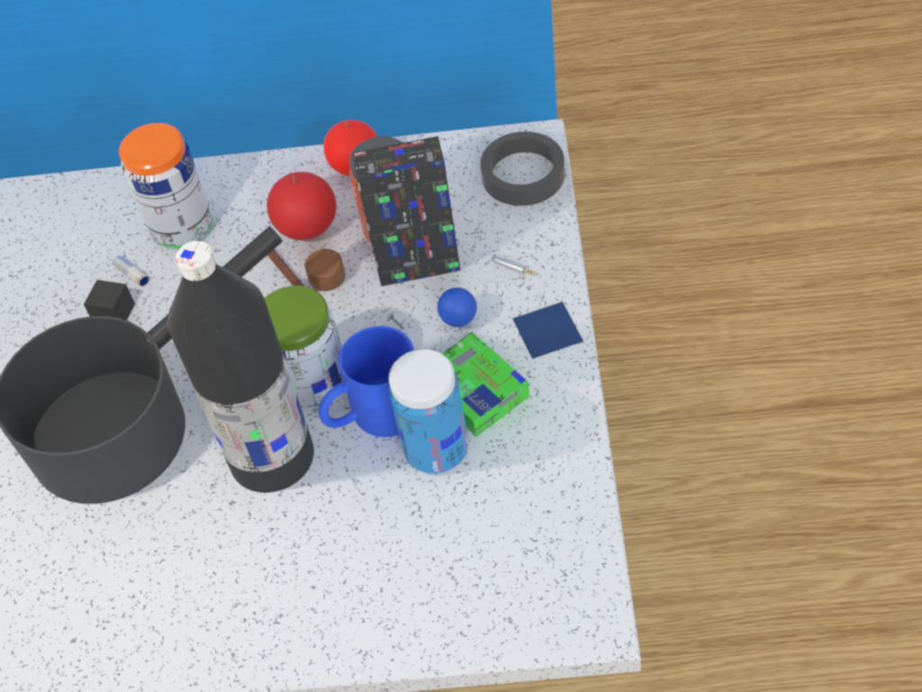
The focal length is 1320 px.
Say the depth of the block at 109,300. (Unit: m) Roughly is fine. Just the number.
1.5
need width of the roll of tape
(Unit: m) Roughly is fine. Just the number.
0.1
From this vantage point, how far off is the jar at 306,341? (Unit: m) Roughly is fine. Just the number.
1.3
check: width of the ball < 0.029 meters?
No.
